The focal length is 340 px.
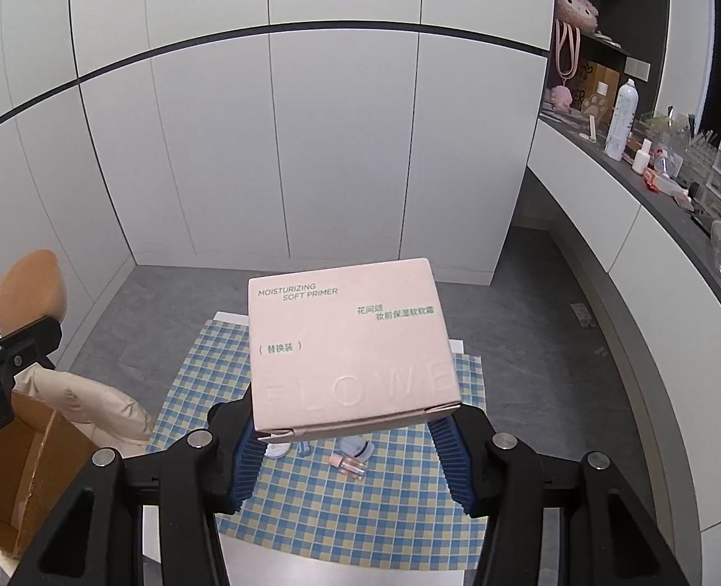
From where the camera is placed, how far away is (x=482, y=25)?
2.452ft

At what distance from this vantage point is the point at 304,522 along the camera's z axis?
1.374 feet

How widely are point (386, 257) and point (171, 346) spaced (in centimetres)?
95.6

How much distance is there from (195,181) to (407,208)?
851 mm

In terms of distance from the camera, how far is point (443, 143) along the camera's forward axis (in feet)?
3.446

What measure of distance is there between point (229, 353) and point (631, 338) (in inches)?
58.28

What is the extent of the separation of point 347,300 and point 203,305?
1422 millimetres

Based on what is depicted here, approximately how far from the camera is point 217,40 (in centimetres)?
81.2

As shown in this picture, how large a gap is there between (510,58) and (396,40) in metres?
0.368

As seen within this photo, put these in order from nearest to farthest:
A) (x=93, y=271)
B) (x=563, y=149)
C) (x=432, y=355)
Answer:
(x=432, y=355), (x=563, y=149), (x=93, y=271)

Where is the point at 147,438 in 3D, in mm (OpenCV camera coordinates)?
(-408, 283, 513)

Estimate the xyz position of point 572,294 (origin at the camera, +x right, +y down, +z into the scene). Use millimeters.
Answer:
(1060, 12, 1457)

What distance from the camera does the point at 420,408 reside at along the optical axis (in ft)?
0.254

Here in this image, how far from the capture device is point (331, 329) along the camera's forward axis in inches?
3.33

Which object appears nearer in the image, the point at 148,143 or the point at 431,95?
the point at 431,95

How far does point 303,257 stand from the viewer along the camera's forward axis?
144.1cm

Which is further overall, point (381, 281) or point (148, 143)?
point (148, 143)

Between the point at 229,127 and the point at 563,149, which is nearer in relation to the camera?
the point at 563,149

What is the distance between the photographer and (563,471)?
0.066 meters

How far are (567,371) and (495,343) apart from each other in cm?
33.5

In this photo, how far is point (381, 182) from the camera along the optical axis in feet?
3.857

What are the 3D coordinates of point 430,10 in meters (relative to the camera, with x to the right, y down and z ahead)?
(0.222, -0.846, 0.737)

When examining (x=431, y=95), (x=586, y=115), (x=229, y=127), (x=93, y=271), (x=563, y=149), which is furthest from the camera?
(x=93, y=271)
